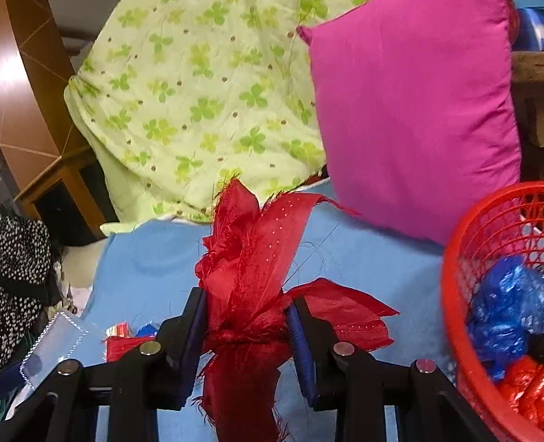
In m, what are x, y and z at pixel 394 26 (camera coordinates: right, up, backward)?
(0.152, 0.228, -0.252)

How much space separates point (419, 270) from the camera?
34.4 cm

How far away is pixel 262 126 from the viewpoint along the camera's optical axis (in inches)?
36.53

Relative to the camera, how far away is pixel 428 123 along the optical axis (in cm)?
26.2

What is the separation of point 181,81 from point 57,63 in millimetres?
720

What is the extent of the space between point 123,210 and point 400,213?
1114mm

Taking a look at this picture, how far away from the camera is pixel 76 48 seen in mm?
2666

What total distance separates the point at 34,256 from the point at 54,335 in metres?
0.887

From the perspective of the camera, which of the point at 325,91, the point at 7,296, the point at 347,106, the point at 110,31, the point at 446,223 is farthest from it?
the point at 110,31

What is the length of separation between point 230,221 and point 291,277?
0.325 meters

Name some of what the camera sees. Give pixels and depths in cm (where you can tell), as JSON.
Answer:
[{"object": "red mesh plastic basket", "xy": [467, 255]}, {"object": "magenta square cushion", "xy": [417, 109], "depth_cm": 26.8}]

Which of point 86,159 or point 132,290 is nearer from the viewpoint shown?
point 132,290

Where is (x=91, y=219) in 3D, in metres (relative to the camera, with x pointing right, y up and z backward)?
(-0.743, 0.005, -0.989)

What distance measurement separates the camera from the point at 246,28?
0.844 metres

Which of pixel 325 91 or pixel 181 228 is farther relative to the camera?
pixel 181 228

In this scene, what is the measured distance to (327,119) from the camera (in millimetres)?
432

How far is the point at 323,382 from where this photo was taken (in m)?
0.067

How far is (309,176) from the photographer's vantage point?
2.904 ft
